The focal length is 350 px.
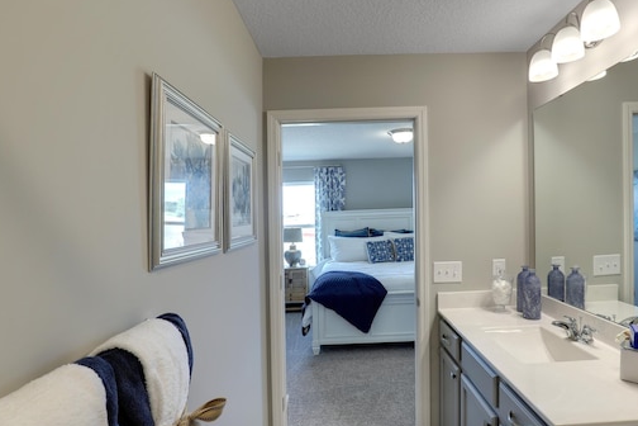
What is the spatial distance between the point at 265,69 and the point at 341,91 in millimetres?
491

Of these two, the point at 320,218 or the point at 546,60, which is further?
the point at 320,218

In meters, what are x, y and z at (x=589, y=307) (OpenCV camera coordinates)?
(1.31, 0.46, 1.57)

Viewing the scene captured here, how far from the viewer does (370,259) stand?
16.6 feet

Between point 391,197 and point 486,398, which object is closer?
point 486,398

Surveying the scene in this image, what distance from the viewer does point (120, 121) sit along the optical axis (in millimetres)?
856

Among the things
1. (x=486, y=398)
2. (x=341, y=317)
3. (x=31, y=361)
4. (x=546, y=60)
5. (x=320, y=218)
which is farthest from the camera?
(x=320, y=218)

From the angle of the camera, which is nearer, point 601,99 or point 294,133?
point 601,99

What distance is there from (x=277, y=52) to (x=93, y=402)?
2.05 metres

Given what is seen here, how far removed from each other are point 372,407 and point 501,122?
226 centimetres

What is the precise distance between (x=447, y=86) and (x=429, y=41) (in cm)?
29

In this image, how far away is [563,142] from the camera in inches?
70.9

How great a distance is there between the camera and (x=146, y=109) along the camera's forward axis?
3.12 feet

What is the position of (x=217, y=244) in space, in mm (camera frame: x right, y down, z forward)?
(-372, 118, 1360)

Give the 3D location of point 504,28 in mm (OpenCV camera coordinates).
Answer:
(1011, -997, 1849)

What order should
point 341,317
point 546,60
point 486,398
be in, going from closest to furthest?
point 486,398, point 546,60, point 341,317

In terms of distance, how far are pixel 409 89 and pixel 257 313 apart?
161 centimetres

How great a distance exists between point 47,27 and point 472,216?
2045 mm

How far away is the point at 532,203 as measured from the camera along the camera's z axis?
2.04 metres

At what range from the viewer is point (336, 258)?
5.50m

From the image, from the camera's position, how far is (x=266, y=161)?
7.26 ft

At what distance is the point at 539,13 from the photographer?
67.4 inches

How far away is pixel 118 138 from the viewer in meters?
0.84
